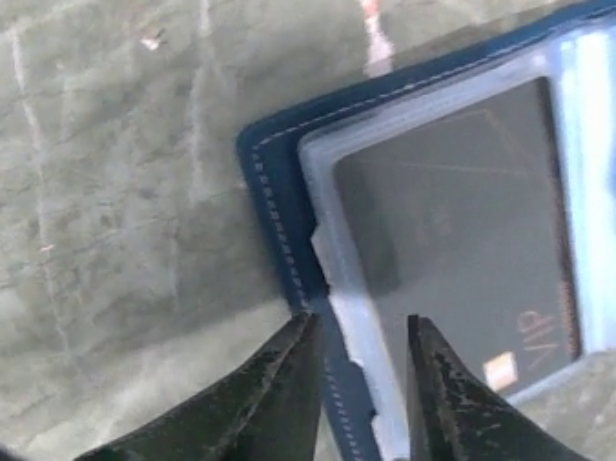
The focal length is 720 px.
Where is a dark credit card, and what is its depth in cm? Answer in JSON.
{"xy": [452, 203], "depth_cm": 16.8}
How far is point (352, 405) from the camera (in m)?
0.182
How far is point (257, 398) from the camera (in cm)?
9.6
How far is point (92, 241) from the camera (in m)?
0.139
